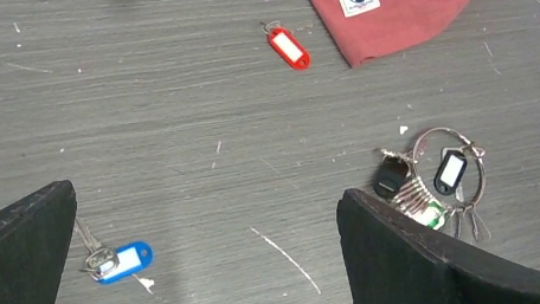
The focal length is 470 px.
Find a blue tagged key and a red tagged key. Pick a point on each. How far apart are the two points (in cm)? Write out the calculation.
Blue tagged key: pixel (134, 257), depth ≈ 36.2 cm
Red tagged key: pixel (281, 39), depth ≈ 44.5 cm
Gap in the image plane ≈ 22.7 cm
Depth gap = 44.5 − 36.2 = 8.3 cm
Total distance = √(gap in the image plane² + depth gap²) = √(22.7² + 8.3²) = 24.2 cm
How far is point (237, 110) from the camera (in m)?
0.419
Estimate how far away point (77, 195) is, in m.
0.371
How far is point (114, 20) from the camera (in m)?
0.423
